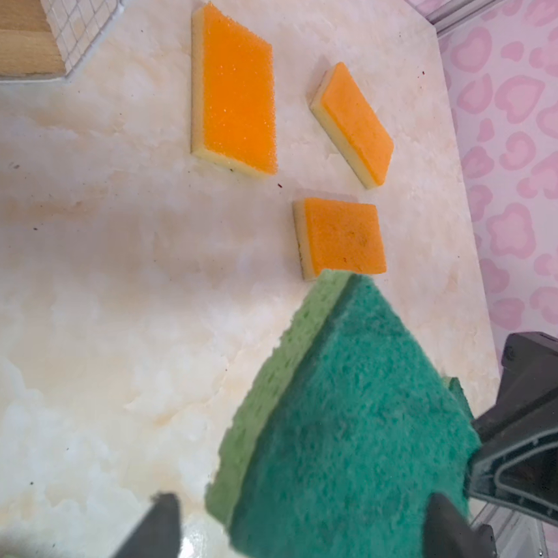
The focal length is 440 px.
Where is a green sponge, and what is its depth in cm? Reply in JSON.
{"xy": [352, 435], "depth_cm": 11.7}
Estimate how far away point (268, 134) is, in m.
0.363
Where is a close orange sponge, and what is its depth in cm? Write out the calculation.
Position in the image: (348, 120)
Edges: (323, 79), (384, 178)
Apparent size = √((384 − 323)² + (178 − 79)²) = 116 px
True size ≈ 12.0 cm
Depth = focal length × true size ÷ apparent size = 440 × 12.0 ÷ 116 = 45.5 cm
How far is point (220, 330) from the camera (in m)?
0.317
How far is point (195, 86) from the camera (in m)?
0.331
